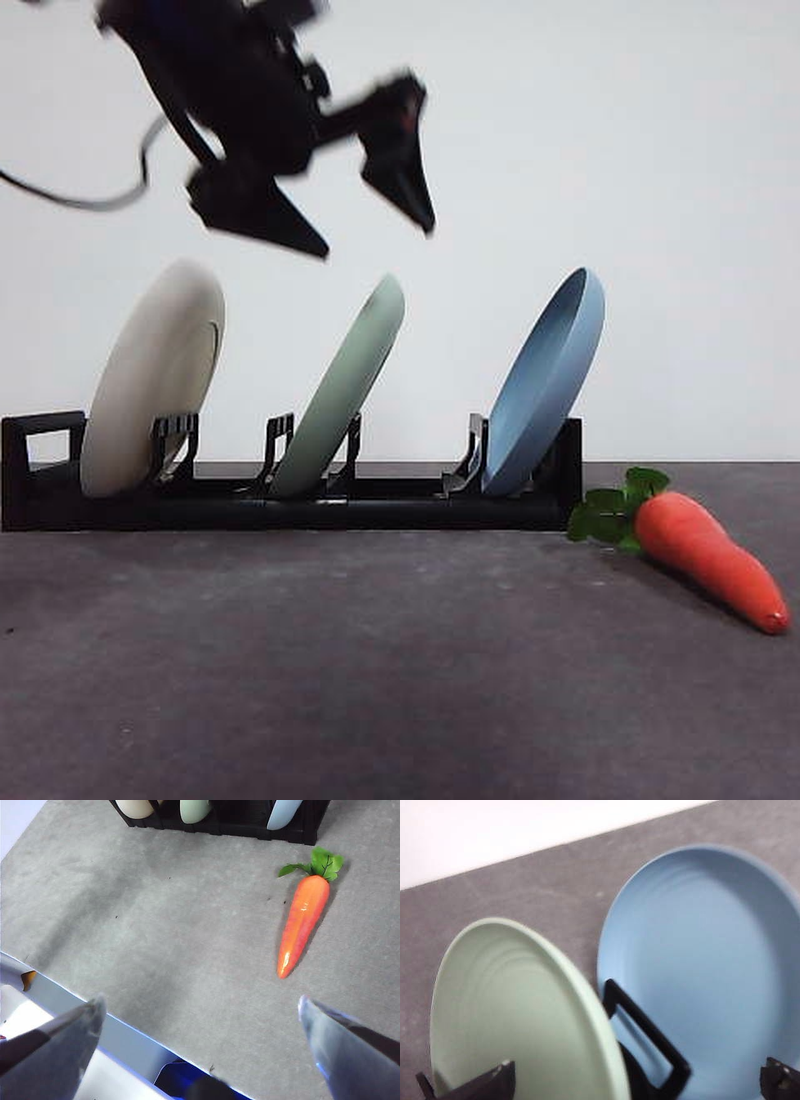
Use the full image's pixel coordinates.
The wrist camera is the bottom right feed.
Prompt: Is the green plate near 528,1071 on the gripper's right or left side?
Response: left

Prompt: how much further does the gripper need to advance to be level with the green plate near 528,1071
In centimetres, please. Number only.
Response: 8.5

